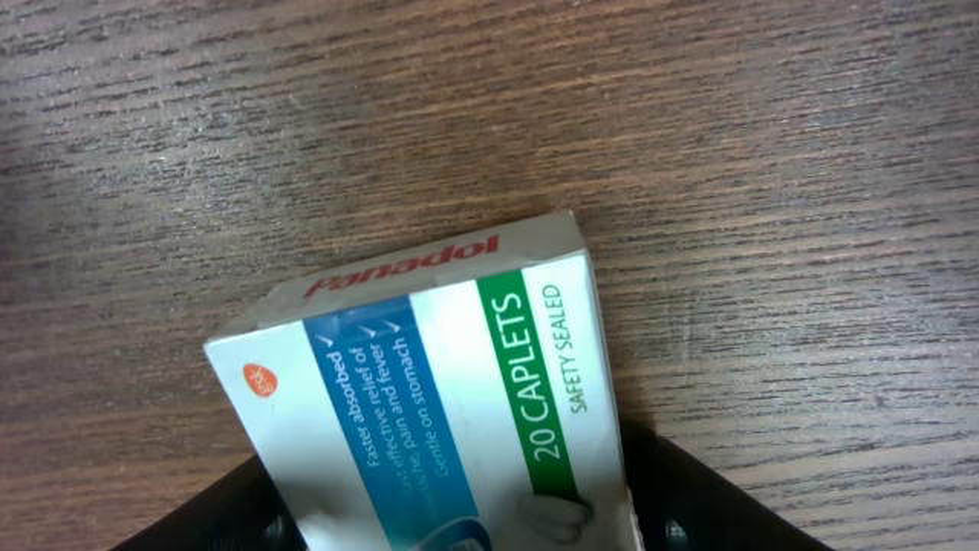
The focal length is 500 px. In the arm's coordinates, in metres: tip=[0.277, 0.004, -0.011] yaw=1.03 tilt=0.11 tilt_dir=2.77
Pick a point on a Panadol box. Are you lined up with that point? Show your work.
Panadol box: at (413, 366)
Where the gripper would land: (483, 455)
Error right in the picture ~ -0.009 m
Error up in the picture ~ 0.030 m
Picture right, in the arm's axes = (cos(yaw), sin(yaw)) = (cos(1.03), sin(1.03)) = (0.515, 0.857)
Picture up, in the arm's axes = (-sin(yaw), cos(yaw)) = (-0.857, 0.515)
Move = error right * picture right + error up * picture up = -0.009 * (0.515, 0.857) + 0.030 * (-0.857, 0.515) = (-0.030, 0.008) m
Target = tip + move = (0.277, 0.004) + (-0.030, 0.008) = (0.247, 0.012) m
Distance to move = sqrt((-0.030)**2 + 0.008**2) = 0.031 m
Lined up (within 0.02 m)? 0.031 >= 0.02, so no
